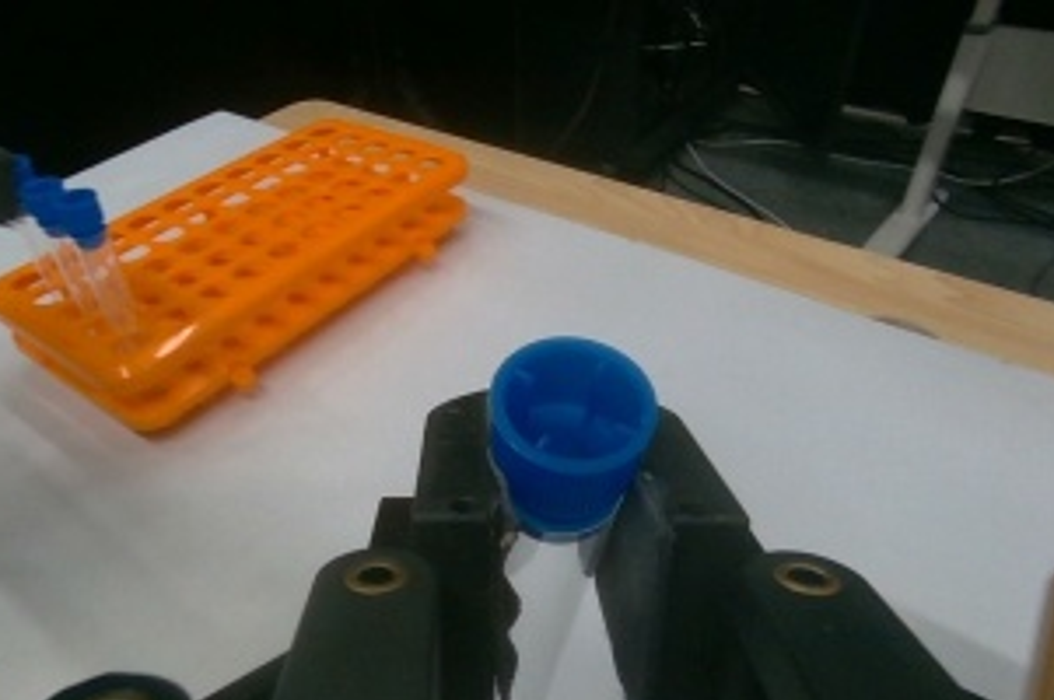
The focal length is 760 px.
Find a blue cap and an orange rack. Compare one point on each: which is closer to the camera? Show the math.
Blue cap: pixel (572, 404), depth ≈ 8.4 cm
Orange rack: pixel (264, 246), depth ≈ 38.3 cm
Comparison: 8.4 < 38.3
Closer to the camera: blue cap
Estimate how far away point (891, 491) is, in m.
0.30
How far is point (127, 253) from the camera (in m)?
0.40
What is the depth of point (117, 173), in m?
0.56
